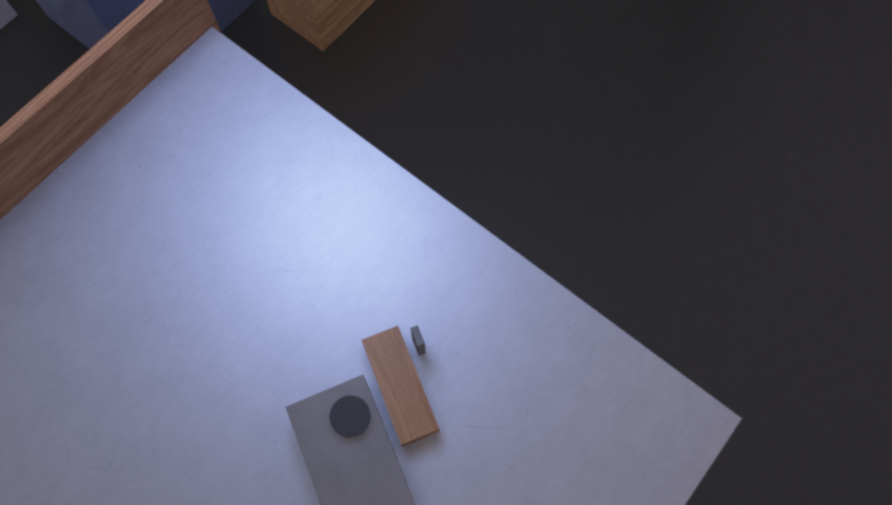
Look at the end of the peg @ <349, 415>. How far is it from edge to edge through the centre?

around 5.2 cm

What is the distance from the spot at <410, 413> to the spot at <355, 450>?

around 8.9 cm

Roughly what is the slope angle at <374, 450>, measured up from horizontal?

around 0 degrees

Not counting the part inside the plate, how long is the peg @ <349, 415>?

around 0.7 cm

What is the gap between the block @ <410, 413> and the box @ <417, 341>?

around 1.2 cm

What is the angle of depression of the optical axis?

around 70 degrees

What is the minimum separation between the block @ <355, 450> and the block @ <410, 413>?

around 1.1 cm

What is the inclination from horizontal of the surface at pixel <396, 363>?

around 0 degrees

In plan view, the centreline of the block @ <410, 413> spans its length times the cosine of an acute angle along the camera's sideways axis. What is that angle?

around 68 degrees

